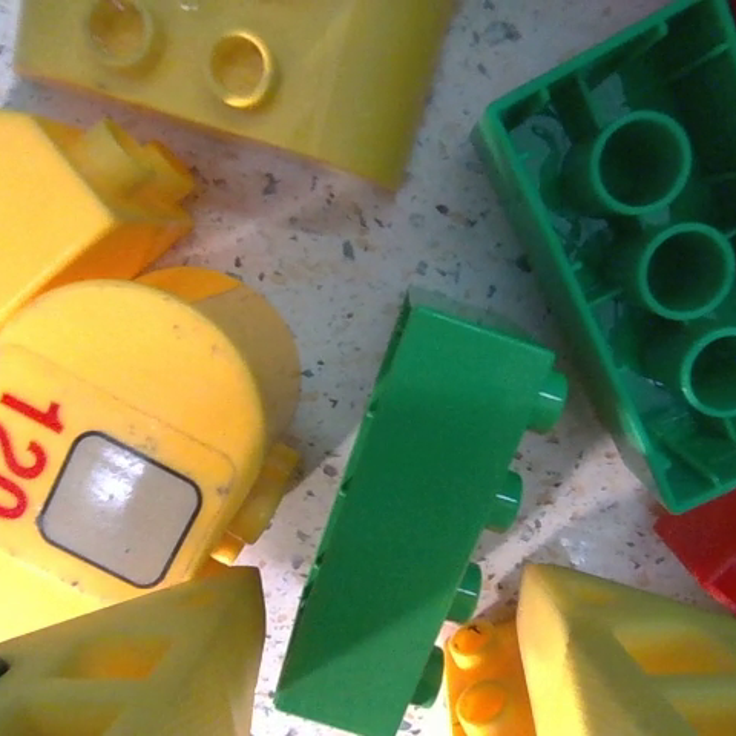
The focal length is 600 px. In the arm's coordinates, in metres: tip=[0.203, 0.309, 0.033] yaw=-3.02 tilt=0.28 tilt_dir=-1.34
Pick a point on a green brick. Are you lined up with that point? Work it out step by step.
Green brick: pixel (410, 491)
Spot straight below the gripper: (389, 597)
Offset right in the picture ≈ 0.004 m
Offset up in the picture ≈ 0.022 m
Picture right, in the arm's axes = (cos(yaw), sin(yaw)) = (cos(-3.02), sin(-3.02)) = (-0.993, -0.121)
Picture up, in the arm's axes = (-sin(yaw), cos(yaw)) = (0.121, -0.993)
Move = offset right × picture right + offset up × picture up = 0.004 × (-0.993, -0.121) + 0.022 × (0.121, -0.993) = (-0.001, -0.022) m
New position = tip + move = (0.203, 0.309) + (-0.001, -0.022) = (0.202, 0.287) m
Distance to move = √((-0.001)² + (-0.022)²) = 0.022 m
Lined up (within 0.02 m)? 0.022 ≥ 0.02, so no
